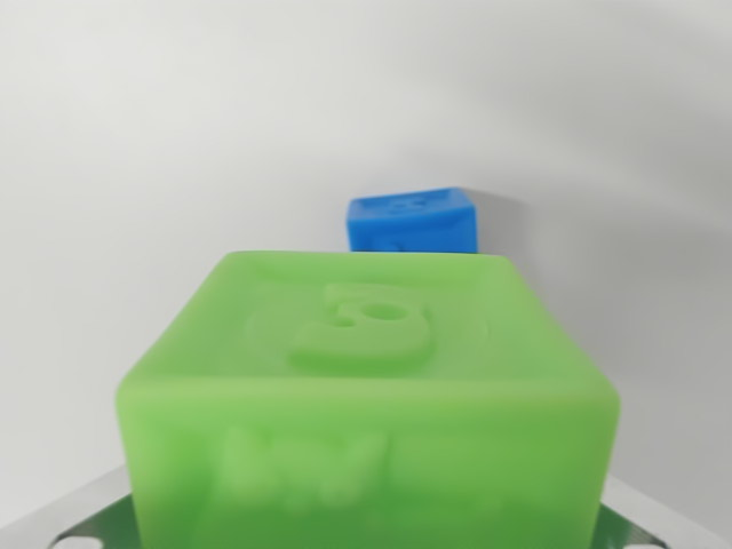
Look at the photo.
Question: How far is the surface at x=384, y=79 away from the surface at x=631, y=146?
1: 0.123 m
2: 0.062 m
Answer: 1

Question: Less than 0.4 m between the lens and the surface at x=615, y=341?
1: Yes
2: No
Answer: 1

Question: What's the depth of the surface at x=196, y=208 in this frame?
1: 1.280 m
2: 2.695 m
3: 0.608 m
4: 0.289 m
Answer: 4

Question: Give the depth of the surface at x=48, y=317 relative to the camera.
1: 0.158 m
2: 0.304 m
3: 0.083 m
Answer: 2

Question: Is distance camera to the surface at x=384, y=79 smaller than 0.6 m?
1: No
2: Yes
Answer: 2

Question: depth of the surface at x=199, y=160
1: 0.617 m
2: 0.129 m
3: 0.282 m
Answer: 3

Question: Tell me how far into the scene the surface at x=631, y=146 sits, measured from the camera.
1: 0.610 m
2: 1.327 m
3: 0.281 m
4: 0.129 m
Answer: 3

